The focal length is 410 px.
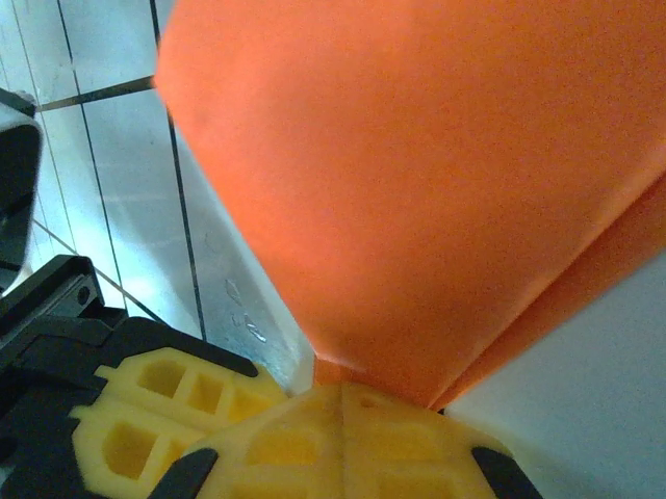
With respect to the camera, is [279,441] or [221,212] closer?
[279,441]

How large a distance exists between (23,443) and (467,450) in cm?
8.6

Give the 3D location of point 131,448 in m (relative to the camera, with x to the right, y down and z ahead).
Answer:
(-0.045, 0.043, 0.091)

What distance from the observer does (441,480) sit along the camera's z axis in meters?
0.058

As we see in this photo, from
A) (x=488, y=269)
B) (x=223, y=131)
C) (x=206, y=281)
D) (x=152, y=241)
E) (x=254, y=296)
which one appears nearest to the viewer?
(x=488, y=269)

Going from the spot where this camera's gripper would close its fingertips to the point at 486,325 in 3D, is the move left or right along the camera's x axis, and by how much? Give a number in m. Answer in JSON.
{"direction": "right", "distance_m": 0.022}

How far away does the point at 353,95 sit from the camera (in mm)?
68

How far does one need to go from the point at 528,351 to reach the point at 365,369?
0.117 ft

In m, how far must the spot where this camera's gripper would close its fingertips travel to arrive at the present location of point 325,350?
0.013

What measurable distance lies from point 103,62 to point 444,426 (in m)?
0.176

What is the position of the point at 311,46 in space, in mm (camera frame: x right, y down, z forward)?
(-4, -36, 71)

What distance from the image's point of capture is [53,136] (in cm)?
25.6

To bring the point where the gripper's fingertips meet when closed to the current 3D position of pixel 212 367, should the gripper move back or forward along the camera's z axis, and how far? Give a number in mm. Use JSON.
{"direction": "forward", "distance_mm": 19}

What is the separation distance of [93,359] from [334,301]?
0.205ft

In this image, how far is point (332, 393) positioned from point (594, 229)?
56 millimetres

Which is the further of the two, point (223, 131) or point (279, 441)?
point (223, 131)

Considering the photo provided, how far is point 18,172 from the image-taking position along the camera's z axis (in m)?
0.080

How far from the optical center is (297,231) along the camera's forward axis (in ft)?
0.288

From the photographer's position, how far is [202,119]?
0.107 metres

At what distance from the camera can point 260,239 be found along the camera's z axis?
9.9cm

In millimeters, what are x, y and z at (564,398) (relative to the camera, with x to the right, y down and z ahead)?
(34, 21, 59)

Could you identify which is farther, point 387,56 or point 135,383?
point 135,383

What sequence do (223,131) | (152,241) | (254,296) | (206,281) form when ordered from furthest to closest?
(152,241) → (206,281) → (254,296) → (223,131)

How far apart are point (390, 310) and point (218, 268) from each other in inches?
2.86

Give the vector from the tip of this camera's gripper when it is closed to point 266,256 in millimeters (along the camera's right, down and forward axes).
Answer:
(-18, -34, 6)

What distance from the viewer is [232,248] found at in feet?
0.396

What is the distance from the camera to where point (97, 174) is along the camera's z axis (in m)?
0.205
